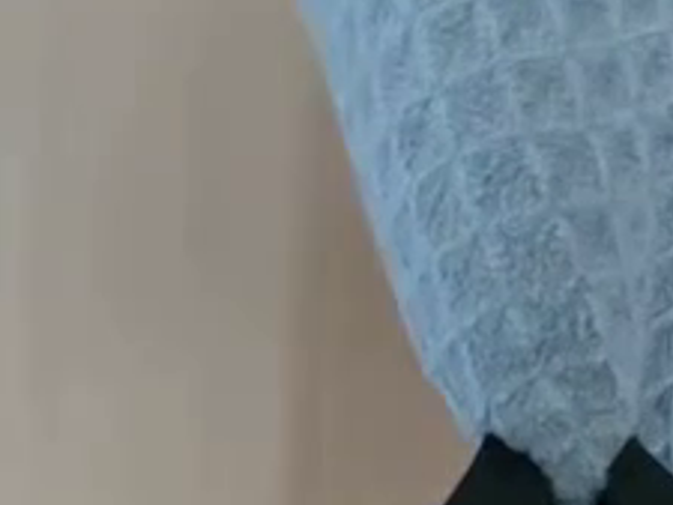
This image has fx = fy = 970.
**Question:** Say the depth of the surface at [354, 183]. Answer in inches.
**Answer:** 6.2 in.

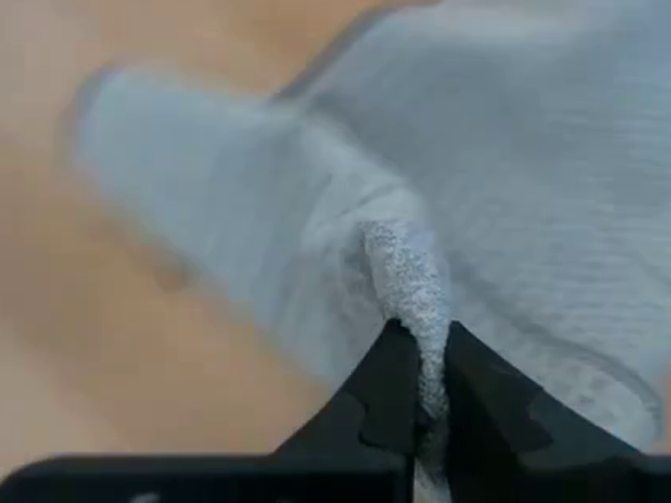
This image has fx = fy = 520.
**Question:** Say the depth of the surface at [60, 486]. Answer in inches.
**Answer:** 1.5 in.

